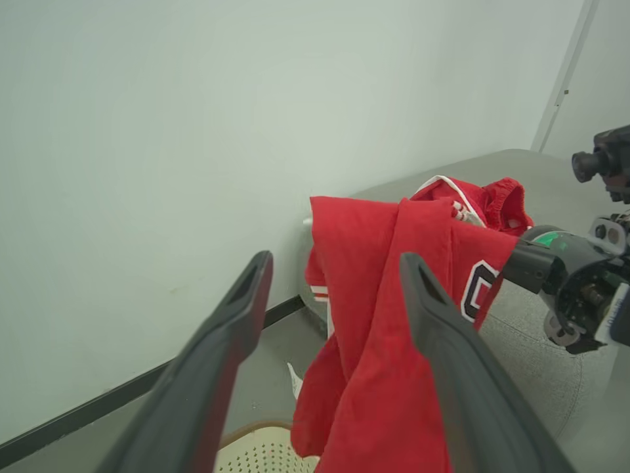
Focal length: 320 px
Is the surface at (119, 360) farther from the camera than the jersey seen at (386, 367)? Yes or no?
Yes.
Estimate depth: the surface at (308, 130). Measure in centimetres. No need to be exact.
65
Between the surface at (96, 394) and the surface at (451, 81), which is further from where the shot was taken?
surface at (451, 81)
